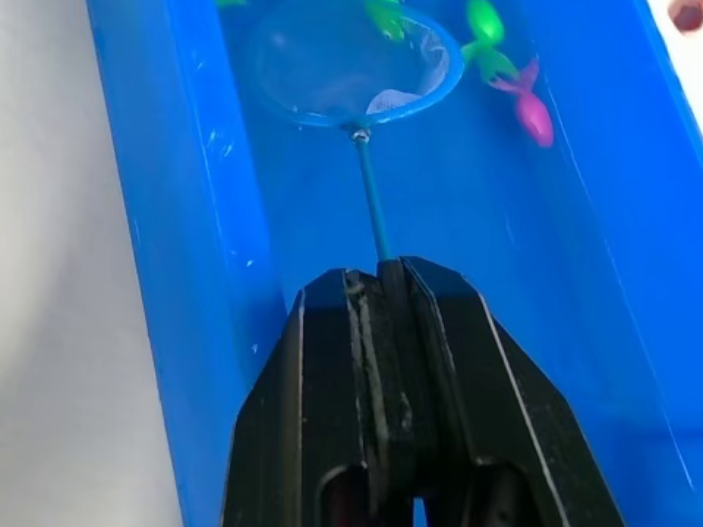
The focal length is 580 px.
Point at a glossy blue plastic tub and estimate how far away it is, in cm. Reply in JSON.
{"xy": [601, 243], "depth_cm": 22.8}
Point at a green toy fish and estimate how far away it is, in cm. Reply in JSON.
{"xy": [484, 22], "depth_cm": 23.0}
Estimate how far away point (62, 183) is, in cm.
15.9
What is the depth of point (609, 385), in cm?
22.2
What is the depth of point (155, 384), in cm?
15.4
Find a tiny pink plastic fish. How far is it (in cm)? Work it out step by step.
Pixel: (533, 114)
Endpoints: (517, 80), (548, 146)
Span in the image = sqrt((548 - 517)**2 + (146 - 80)**2) = 73 px
Actual span ~ 3.0 cm
Depth = focal length * actual span / span in the image = 580 * 3.0 / 73 = 23.8 cm
